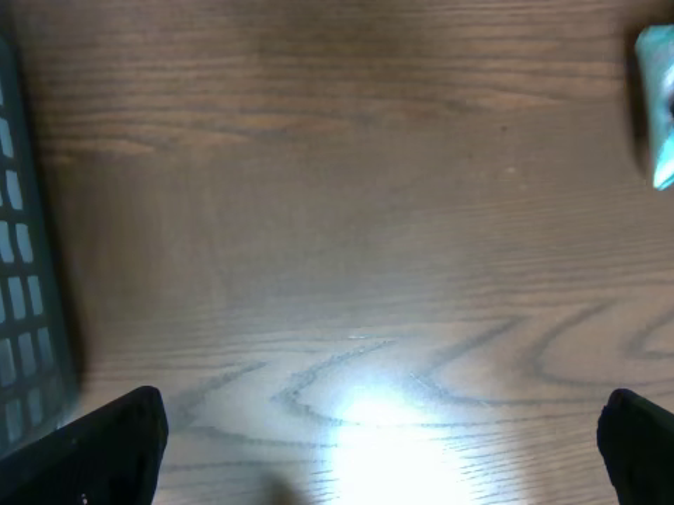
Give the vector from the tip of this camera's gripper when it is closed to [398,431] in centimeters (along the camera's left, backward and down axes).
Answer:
(-4.4, -28.5, 11.7)

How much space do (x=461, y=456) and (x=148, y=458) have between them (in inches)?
13.54

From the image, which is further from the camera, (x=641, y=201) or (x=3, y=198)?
(x=641, y=201)

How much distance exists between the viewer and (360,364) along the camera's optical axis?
38.0 cm

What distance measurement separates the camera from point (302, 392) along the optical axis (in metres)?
0.380

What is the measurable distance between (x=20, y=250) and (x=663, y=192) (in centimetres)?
50.8

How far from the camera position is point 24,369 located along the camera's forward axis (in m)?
0.303

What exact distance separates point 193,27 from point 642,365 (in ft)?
1.573

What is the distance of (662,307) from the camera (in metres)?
0.379

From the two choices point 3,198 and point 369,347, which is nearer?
point 3,198

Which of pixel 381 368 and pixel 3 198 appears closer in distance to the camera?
pixel 3 198

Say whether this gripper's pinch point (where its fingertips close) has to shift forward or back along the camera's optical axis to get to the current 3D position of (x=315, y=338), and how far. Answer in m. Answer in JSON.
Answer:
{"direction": "forward", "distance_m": 0.285}

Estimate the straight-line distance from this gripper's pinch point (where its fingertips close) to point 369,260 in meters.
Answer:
0.287

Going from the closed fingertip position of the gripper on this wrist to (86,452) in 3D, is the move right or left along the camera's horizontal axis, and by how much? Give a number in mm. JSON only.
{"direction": "left", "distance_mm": 49}

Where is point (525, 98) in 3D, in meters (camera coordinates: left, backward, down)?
(-0.163, -0.379, -0.133)

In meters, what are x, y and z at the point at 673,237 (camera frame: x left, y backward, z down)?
(-0.301, -0.379, -0.013)

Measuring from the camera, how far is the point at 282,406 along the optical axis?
0.380m

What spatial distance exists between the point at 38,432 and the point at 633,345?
0.459 meters

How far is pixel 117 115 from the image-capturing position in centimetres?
38.0

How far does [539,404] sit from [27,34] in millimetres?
517

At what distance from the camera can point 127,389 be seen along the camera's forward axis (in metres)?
0.380

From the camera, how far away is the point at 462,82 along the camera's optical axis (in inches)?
14.94

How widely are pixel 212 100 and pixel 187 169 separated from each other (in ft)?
0.195

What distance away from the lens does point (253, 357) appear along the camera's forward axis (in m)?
0.380

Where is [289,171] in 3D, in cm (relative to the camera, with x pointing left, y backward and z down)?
(3.7, -38.0, -6.6)
